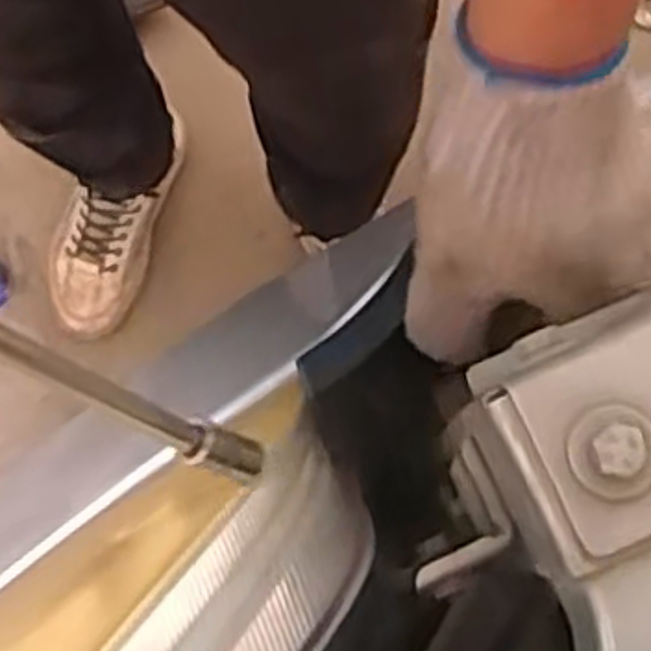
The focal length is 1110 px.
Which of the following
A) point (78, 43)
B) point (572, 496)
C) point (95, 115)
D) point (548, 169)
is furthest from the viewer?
point (95, 115)

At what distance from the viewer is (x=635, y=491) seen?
0.950 feet

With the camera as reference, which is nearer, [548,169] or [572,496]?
[572,496]

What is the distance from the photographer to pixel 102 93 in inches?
36.12

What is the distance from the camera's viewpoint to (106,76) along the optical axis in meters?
0.906

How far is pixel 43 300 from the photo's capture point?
121.2 cm

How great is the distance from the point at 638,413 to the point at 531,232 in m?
0.076

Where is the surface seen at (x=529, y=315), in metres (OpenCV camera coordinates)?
(0.071, -0.004, 0.387)

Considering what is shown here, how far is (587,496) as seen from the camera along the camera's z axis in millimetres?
291

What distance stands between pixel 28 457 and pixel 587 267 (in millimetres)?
919

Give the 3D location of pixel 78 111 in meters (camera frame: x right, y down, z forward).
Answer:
(-0.207, -0.179, 0.912)

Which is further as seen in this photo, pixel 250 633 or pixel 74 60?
pixel 74 60

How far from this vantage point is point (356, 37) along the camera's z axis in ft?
2.102

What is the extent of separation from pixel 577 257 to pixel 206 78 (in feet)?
3.109

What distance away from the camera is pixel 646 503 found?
289mm

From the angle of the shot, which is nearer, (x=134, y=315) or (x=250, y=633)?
(x=250, y=633)

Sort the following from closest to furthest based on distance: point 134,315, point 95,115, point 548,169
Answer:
point 548,169, point 95,115, point 134,315

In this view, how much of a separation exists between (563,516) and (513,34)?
0.437ft

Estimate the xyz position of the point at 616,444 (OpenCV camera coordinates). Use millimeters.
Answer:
(74, 29, 286)

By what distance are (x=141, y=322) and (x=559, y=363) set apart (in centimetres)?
97.9

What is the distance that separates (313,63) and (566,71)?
34.9 cm

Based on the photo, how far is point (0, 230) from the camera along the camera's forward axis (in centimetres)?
122.6

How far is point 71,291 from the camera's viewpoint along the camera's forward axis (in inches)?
45.83
